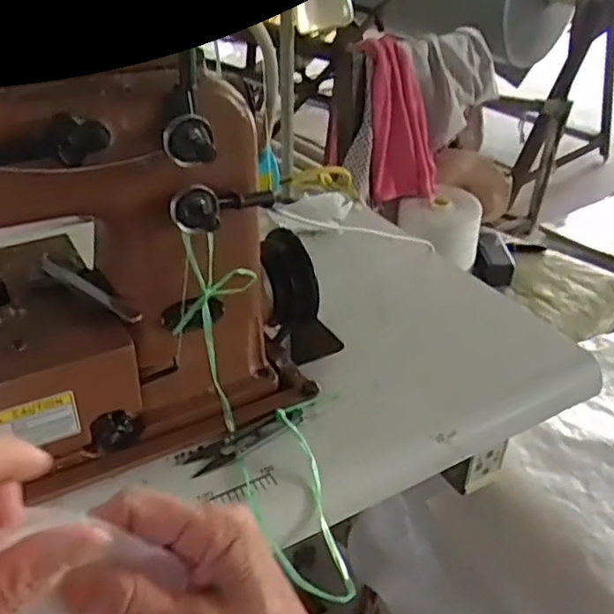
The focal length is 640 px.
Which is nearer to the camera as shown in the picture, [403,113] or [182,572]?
[182,572]

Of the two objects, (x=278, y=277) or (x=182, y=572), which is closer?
(x=182, y=572)

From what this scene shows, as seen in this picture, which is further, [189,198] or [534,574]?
[534,574]

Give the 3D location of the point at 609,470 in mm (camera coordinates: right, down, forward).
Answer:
(346, 187, 738)

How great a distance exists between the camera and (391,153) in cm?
120.8

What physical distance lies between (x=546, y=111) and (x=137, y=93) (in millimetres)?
2306

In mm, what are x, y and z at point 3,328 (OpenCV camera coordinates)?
(-213, 15, 453)

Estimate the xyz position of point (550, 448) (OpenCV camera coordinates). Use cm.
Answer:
(29.5, 17.2, 78.2)

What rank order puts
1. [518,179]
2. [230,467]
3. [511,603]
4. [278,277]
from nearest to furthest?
[230,467], [278,277], [511,603], [518,179]

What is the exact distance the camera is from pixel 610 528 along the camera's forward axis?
2.225 ft

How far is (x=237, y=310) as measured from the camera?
51.7 cm

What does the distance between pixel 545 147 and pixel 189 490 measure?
222.2 centimetres

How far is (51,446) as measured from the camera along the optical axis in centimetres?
45.9

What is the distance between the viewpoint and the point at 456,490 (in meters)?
0.715

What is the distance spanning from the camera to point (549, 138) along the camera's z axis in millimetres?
2352

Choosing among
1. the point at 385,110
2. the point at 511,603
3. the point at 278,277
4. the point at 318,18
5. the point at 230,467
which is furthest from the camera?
the point at 385,110

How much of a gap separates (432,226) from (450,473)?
25.05 inches

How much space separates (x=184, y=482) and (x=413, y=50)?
39.45 inches

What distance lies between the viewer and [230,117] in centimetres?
43.6

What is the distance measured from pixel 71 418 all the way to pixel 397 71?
3.111 feet

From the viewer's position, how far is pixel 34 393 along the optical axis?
0.439m

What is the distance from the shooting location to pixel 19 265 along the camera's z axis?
53.3 centimetres
